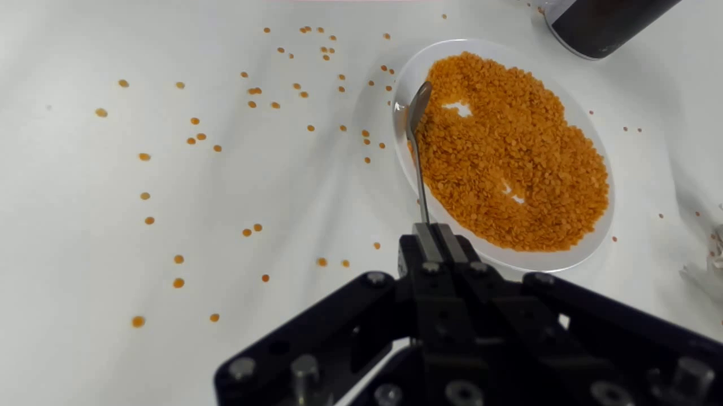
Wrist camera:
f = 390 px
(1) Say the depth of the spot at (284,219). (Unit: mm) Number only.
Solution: 220
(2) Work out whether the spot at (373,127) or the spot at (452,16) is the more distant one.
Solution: spot at (452,16)
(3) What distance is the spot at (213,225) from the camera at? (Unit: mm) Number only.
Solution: 206
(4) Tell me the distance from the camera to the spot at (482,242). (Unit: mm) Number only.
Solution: 248
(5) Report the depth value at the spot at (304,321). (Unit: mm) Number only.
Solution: 100
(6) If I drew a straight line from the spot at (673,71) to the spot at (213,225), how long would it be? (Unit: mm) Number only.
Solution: 506
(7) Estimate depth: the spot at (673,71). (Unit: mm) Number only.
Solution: 428
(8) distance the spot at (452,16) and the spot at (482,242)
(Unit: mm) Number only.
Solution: 208
